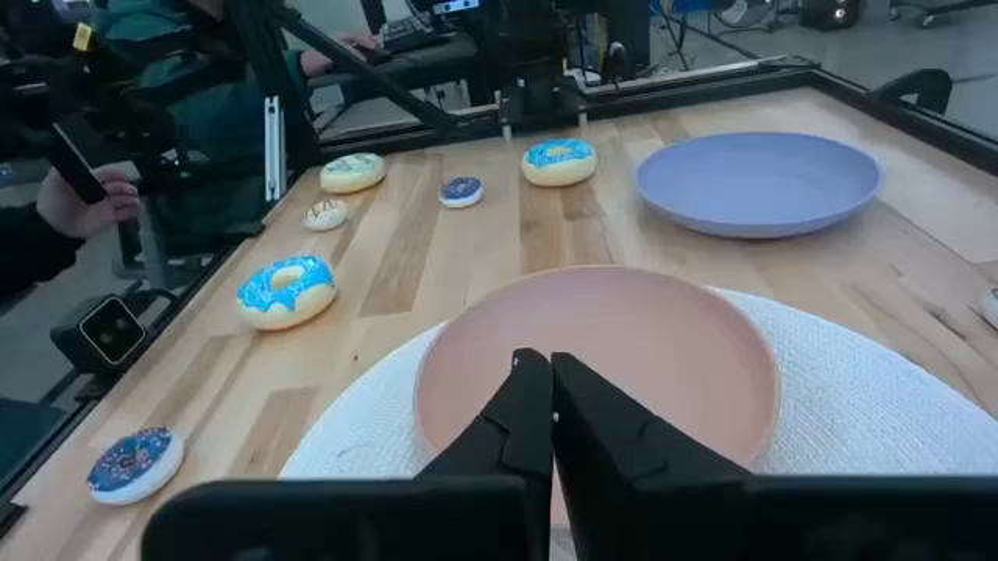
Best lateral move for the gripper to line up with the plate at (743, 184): right.
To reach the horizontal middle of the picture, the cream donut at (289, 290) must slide right.
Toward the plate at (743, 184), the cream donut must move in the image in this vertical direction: up.
